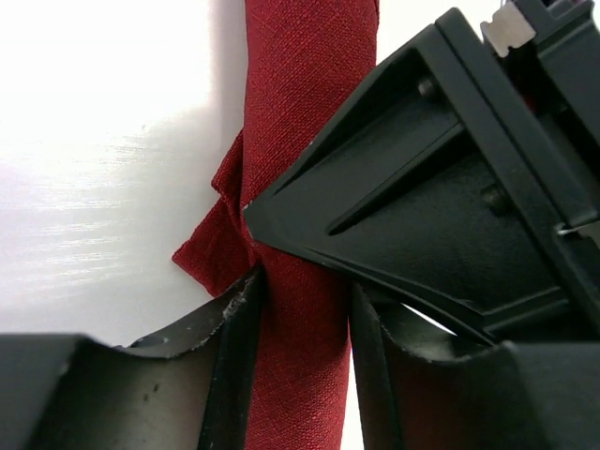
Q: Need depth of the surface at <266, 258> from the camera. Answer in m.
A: 0.132 metres.
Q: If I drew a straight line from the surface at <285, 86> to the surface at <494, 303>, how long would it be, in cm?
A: 8.9 centimetres.
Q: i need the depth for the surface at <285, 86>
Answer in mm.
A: 121 millimetres.
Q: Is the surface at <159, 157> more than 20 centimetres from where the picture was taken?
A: No.
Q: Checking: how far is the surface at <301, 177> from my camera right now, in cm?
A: 11.1 centimetres.
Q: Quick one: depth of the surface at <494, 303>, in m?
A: 0.087 metres.
